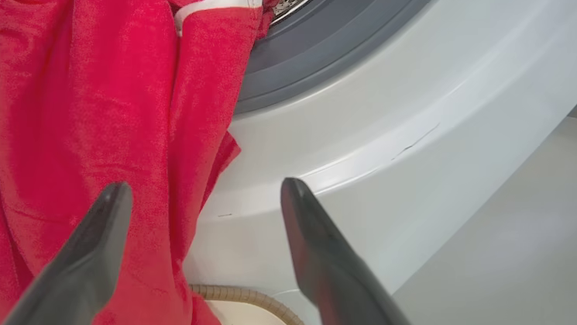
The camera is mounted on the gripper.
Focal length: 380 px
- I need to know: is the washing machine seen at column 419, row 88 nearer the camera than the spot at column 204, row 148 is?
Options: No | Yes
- No
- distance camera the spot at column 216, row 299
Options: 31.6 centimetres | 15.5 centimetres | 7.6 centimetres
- 31.6 centimetres
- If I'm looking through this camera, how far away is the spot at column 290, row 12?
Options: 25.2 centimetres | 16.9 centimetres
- 25.2 centimetres
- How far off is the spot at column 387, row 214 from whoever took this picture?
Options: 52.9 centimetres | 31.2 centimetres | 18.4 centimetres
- 31.2 centimetres
